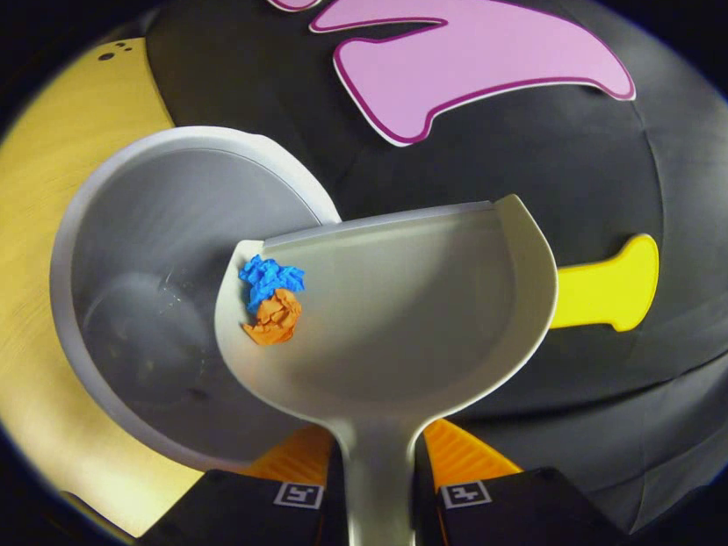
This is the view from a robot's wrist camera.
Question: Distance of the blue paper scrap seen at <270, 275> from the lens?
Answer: about 0.189 meters

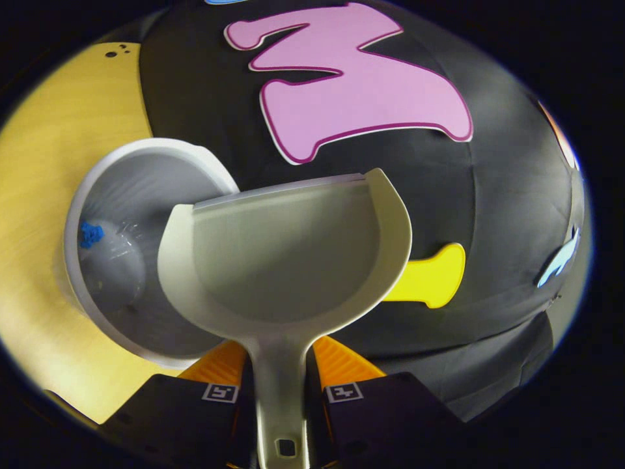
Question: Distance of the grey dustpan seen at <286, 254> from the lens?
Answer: about 0.172 meters

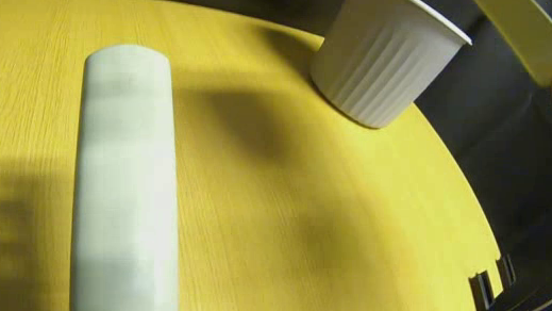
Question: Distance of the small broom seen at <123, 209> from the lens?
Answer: about 0.104 meters

